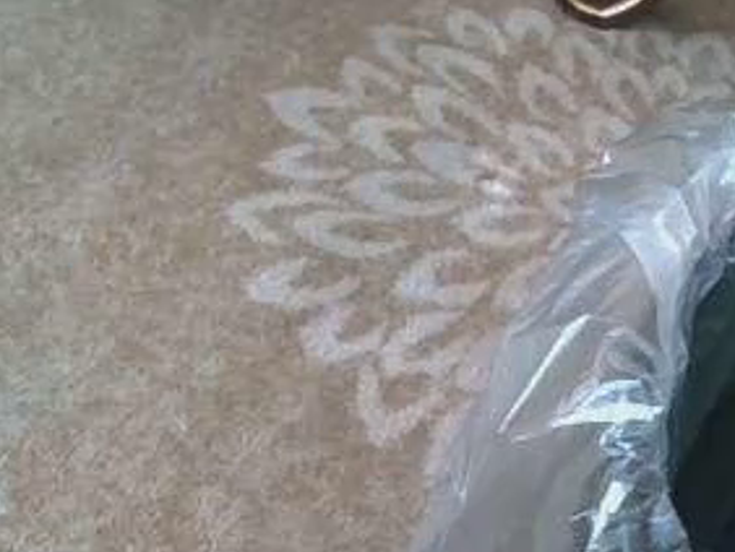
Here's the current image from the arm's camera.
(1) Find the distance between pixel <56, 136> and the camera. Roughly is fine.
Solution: About 0.59 metres.
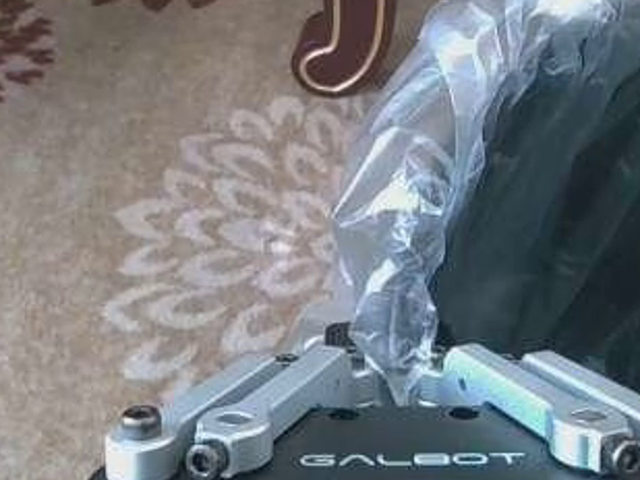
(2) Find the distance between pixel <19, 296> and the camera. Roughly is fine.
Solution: About 0.65 metres.
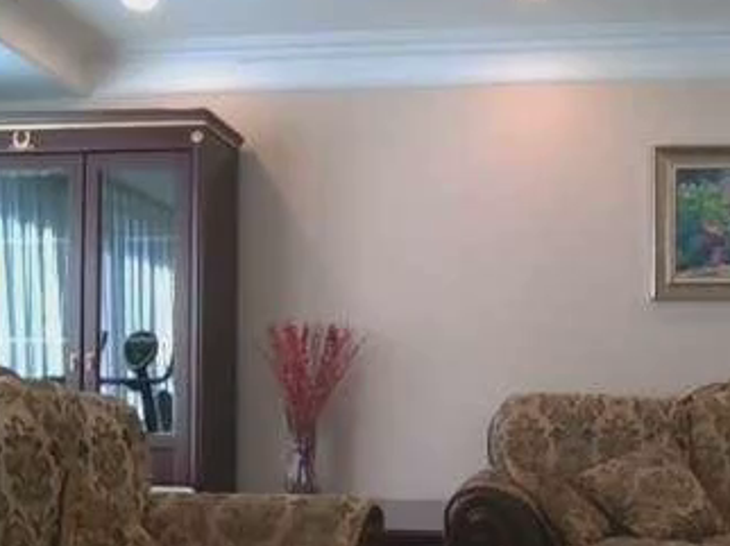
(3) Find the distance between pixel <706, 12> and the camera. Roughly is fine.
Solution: About 3.60 metres.
